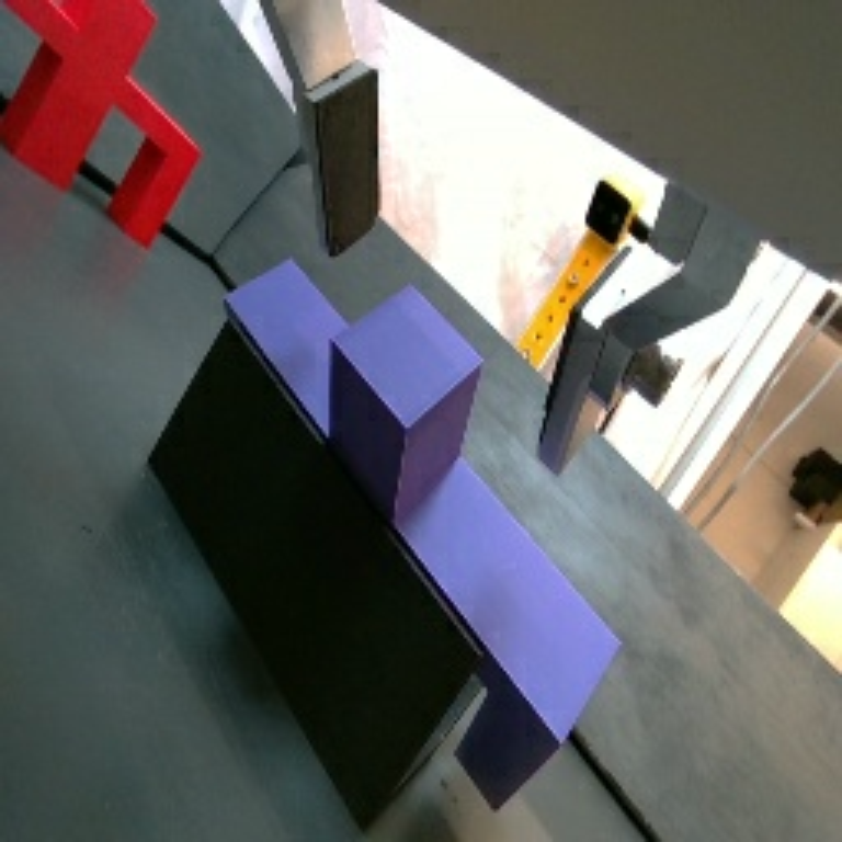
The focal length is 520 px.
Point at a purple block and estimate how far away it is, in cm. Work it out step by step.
Pixel: (402, 379)
Edge pixels: (336, 337), (454, 456)
Apparent size = sqrt((454 - 336)**2 + (456 - 337)**2) = 168 px
Actual size ~ 4.6 cm
Distance from the camera = focal length * actual size / apparent size = 520 * 4.6 / 168 = 14.2 cm
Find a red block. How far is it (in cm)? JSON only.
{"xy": [80, 70], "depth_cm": 29.7}
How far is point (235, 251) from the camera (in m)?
0.518
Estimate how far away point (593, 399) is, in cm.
11.1
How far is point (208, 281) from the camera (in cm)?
45.8
